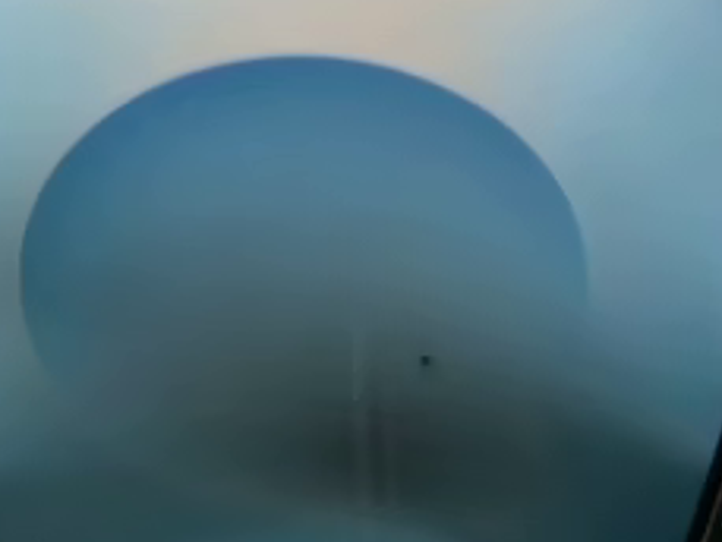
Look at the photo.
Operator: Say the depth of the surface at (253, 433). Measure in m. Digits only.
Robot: 0.083
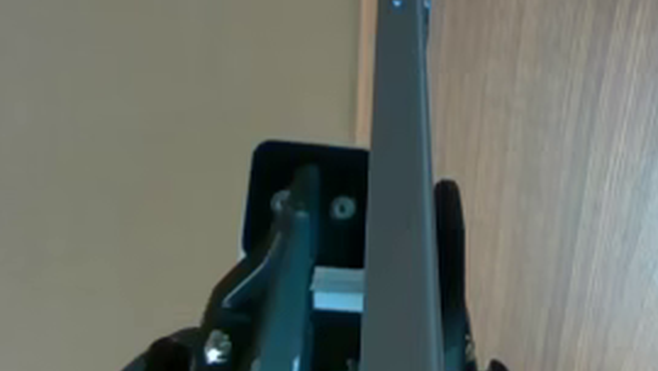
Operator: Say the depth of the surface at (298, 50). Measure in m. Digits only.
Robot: 0.618
